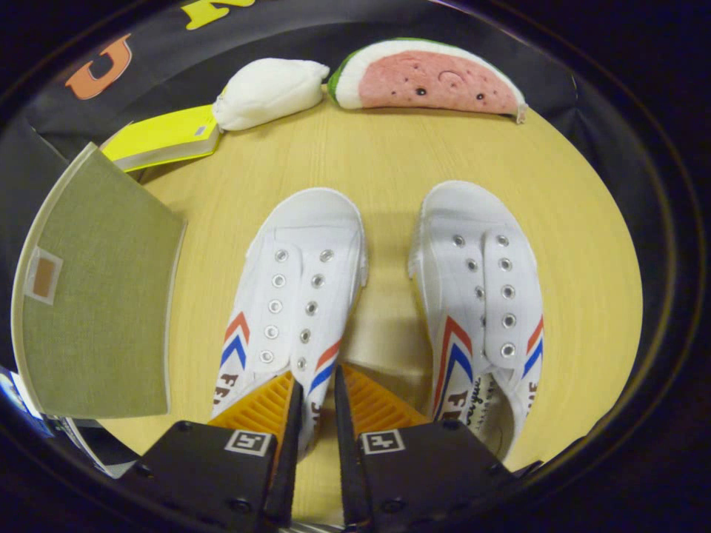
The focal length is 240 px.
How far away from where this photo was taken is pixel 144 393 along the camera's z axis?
0.407ft

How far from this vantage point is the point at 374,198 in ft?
0.716

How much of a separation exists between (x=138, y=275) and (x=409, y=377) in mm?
262

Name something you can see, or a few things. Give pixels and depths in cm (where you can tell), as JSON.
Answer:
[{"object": "olive-green fabric storage box", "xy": [95, 295]}, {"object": "watermelon-slice plush", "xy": [429, 77]}, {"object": "table", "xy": [388, 160], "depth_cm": 23.6}, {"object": "white plush", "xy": [269, 93]}, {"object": "yellow book", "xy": [166, 138], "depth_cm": 23.7}]

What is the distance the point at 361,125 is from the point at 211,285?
291 mm

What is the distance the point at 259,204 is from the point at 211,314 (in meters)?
0.139

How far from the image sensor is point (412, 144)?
243 millimetres

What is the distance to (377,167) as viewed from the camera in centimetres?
23.3

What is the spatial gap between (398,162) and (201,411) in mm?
348

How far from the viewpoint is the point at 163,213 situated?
0.195 m

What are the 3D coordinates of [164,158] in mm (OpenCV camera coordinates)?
(-291, -206, 246)

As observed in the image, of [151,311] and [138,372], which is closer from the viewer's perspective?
[138,372]

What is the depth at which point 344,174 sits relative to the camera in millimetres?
235

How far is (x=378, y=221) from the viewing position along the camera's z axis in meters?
0.209

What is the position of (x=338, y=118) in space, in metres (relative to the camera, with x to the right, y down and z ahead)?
(-0.014, -0.244, 0.280)

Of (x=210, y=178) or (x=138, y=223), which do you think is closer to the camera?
(x=138, y=223)

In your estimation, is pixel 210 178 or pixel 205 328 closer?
pixel 205 328

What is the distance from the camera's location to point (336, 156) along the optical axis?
24.8 cm
